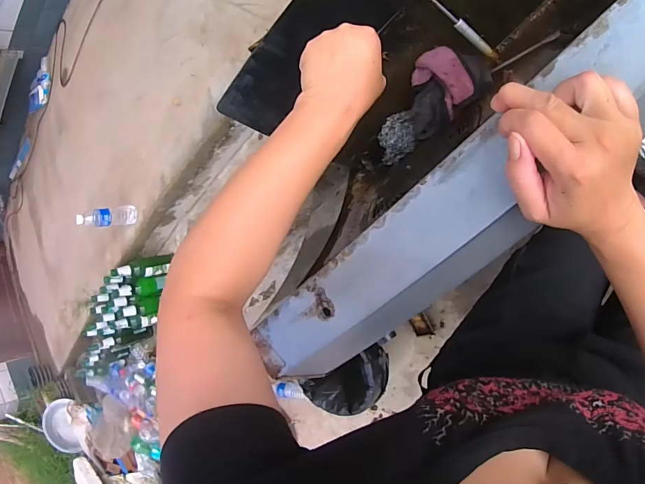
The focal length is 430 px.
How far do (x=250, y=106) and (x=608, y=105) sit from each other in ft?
1.510

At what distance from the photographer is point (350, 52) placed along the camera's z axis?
13.35 inches

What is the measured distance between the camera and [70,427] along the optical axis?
8.239 ft

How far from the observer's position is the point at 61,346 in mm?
2307

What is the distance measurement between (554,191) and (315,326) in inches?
9.46

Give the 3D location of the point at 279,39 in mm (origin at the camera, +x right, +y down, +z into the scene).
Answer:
(-59, -257, 504)

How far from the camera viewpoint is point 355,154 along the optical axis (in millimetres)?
709

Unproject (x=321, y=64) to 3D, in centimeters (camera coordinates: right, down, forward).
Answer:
(-0.2, -14.9, 34.1)

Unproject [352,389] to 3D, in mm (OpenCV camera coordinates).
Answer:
(74, 382, 1063)

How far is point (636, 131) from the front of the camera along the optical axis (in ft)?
0.666

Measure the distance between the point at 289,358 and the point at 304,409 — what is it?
1226mm

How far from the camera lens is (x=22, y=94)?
2.060 meters

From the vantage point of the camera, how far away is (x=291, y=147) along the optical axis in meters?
0.330

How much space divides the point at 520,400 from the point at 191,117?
3.590 ft

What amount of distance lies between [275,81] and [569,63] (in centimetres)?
40.2

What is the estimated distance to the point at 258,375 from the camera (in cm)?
28.9

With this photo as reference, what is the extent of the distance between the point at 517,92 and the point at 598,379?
1.196 feet

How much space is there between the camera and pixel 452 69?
525 millimetres
